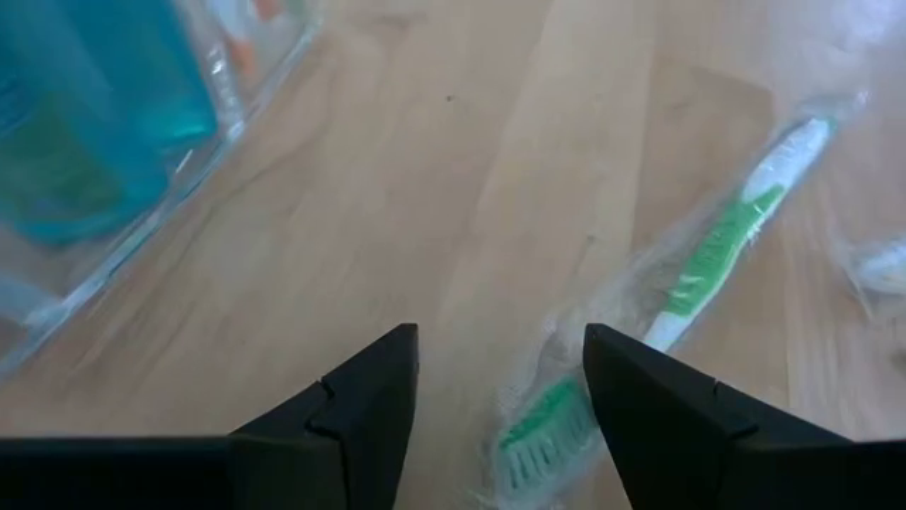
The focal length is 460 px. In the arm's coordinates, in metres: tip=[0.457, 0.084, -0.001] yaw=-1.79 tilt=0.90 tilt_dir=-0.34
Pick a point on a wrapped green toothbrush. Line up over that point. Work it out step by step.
Wrapped green toothbrush: at (715, 255)
Spot straight below the gripper: (498, 340)
Error right in the picture ≈ 0.061 m
Error up in the picture ≈ 0.025 m
Picture right, in the arm's axes = (cos(yaw), sin(yaw)) = (cos(-1.79), sin(-1.79)) = (-0.217, -0.976)
Picture up, in the arm's axes = (-sin(yaw), cos(yaw)) = (0.976, -0.217)
Move = error right × picture right + error up × picture up = 0.061 × (-0.217, -0.976) + 0.025 × (0.976, -0.217) = (0.011, -0.065) m
Goal = tip + move = (0.457, 0.084) + (0.011, -0.065) = (0.468, 0.019) m
Distance to move = √(0.011² + (-0.065)²) = 0.066 m
Lined up before the move (within 0.02 m)? 0.066 ≥ 0.02, so no
